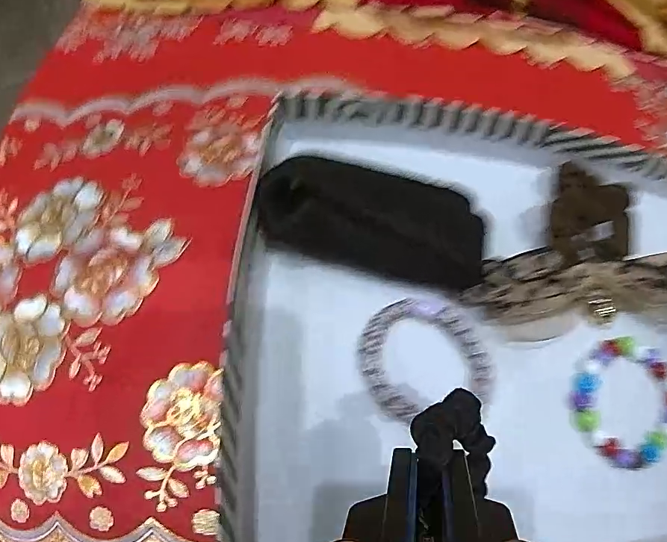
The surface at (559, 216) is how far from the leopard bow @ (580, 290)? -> Best guess: 1.5 in.
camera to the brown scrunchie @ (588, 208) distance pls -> Roughly 8.3 in.
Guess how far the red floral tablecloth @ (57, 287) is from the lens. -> The camera is 8.6 in from the red floral tablecloth @ (57, 287).
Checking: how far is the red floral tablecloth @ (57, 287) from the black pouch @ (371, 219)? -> ~6.7 in
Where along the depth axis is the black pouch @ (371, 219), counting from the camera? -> 7.8 in, roughly.
